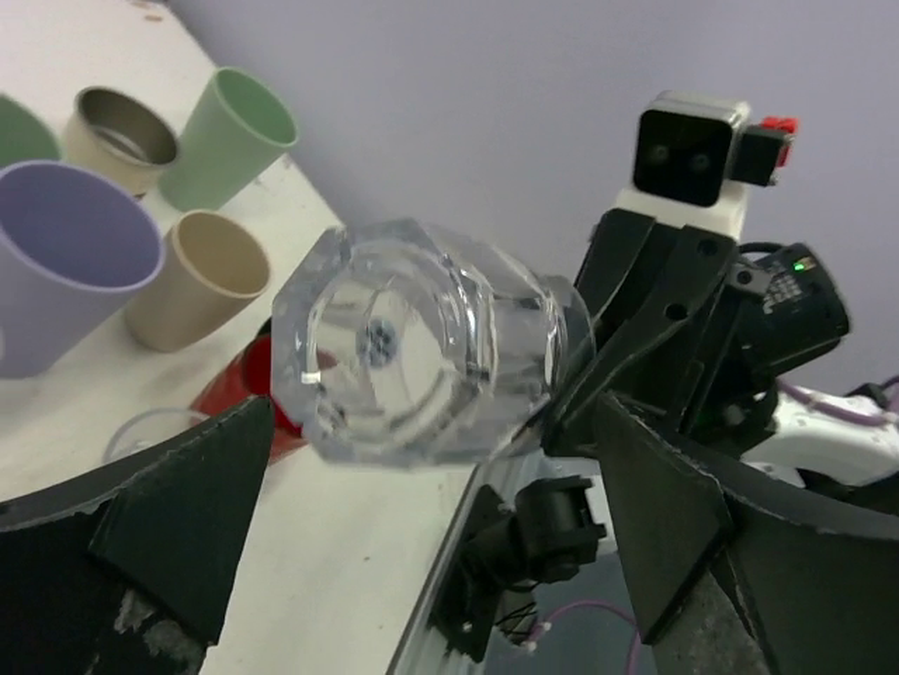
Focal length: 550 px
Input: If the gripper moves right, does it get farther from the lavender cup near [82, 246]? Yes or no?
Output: yes
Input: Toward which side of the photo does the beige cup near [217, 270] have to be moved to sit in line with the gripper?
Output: right
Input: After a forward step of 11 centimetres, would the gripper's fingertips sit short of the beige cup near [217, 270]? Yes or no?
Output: yes
